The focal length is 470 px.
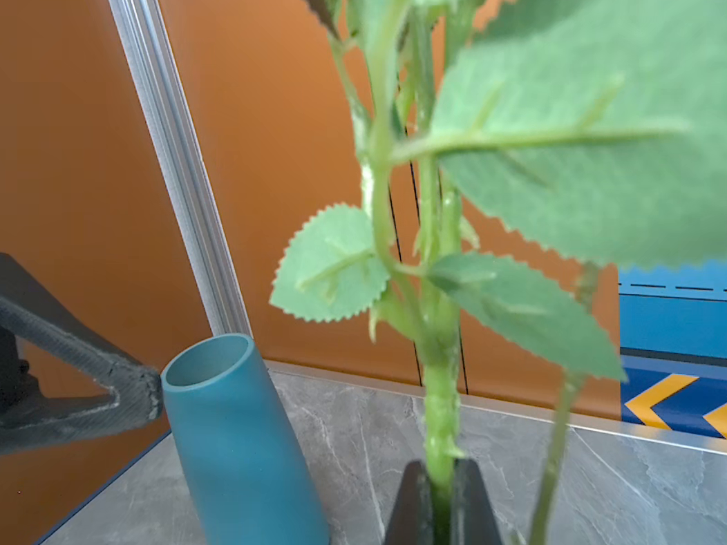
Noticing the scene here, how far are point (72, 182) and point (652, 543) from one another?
0.747 metres

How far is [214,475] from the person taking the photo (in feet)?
1.328

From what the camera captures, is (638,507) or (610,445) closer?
(638,507)

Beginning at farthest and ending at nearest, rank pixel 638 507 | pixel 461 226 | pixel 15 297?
1. pixel 638 507
2. pixel 15 297
3. pixel 461 226

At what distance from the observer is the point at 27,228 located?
62.2 cm

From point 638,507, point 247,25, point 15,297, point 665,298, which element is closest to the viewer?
point 15,297

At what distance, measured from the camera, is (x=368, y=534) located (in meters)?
0.492

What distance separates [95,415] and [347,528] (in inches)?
15.44

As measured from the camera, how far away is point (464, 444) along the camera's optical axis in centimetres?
55.6

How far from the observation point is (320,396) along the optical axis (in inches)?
27.91

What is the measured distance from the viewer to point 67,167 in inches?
25.44

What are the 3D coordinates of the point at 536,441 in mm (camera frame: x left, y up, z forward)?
(-200, -180, 529)

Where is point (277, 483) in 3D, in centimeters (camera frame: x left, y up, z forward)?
(6.6, -16.1, 42.5)

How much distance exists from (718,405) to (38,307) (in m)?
0.596

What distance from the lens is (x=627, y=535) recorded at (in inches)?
16.21

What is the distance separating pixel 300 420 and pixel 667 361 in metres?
0.466

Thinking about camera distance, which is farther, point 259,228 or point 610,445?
point 259,228

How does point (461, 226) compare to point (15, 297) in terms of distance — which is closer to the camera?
point (461, 226)

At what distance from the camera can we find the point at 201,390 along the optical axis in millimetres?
378

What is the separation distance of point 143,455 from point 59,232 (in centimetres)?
31.7

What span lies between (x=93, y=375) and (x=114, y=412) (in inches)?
0.52

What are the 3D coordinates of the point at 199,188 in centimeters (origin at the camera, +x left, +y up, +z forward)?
(24.6, 12.6, 76.6)

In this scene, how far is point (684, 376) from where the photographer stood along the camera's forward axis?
0.484m
